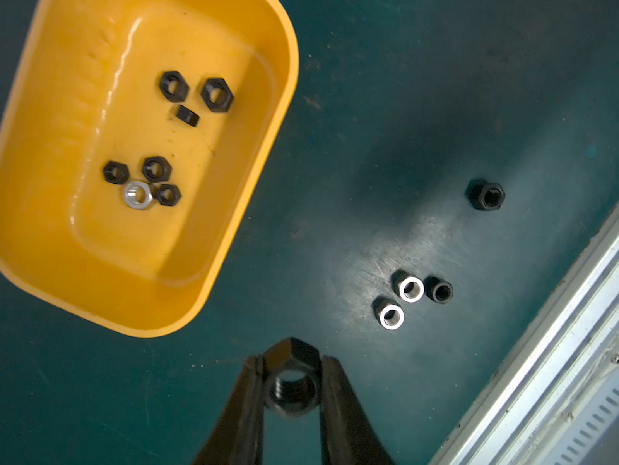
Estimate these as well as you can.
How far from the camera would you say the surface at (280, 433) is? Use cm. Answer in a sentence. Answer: The surface at (280, 433) has a depth from the camera of 28.4 cm.
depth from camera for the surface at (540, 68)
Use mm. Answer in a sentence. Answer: The range from the camera to the surface at (540, 68) is 247 mm.
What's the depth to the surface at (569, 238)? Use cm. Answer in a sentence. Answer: Measured from the camera, the surface at (569, 238) is 27.8 cm away.
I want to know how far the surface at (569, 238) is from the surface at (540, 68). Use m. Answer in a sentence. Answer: distance from the surface at (569, 238) to the surface at (540, 68) is roughly 0.157 m
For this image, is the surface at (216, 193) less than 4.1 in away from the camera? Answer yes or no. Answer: No.
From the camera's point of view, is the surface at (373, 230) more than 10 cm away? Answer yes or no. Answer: Yes.
